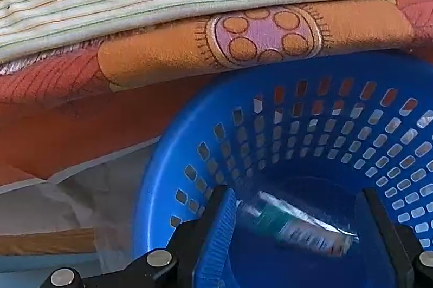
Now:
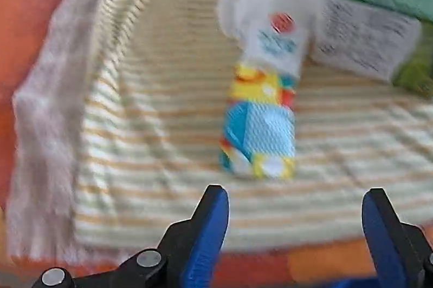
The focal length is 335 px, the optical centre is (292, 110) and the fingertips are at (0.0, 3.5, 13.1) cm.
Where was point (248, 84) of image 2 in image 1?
out of view
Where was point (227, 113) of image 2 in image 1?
out of view
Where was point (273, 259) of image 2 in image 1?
[85, 51]
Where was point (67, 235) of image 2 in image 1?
out of view
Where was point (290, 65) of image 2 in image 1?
out of view
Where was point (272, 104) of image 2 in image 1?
out of view
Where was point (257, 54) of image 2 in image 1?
out of view
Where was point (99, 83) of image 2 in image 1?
out of view
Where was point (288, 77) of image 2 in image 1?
out of view
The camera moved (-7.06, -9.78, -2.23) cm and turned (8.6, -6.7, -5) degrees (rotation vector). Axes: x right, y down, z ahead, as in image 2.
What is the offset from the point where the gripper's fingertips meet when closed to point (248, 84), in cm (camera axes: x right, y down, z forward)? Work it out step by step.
In image 1: out of view, so can't triangulate
Depth ~ 20.1 cm
Right of the camera = (x - centre x) * depth / focal length = (248 - 292) * 20.1 / 335 = -2.6 cm
Down from the camera = (y - centre y) * depth / focal length = (84 - 110) * 20.1 / 335 = -1.6 cm
Offset = (right, down, depth) - fingertips = (-2.6, -1.6, 20.1) - (0.0, 3.5, 13.1) = (-2.6, -5.1, 7.0) cm
Between the fingers? no
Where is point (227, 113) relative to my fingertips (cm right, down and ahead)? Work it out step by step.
In image 1: out of view, so can't triangulate
Depth ~ 19.5 cm
Right of the camera = (x - centre x) * depth / focal length = (227 - 292) * 19.5 / 335 = -3.8 cm
Down from the camera = (y - centre y) * depth / focal length = (113 - 110) * 19.5 / 335 = 0.2 cm
Offset = (right, down, depth) - fingertips = (-3.8, 0.2, 19.5) - (0.0, 3.5, 13.1) = (-3.8, -3.3, 6.4) cm
Between the fingers? no
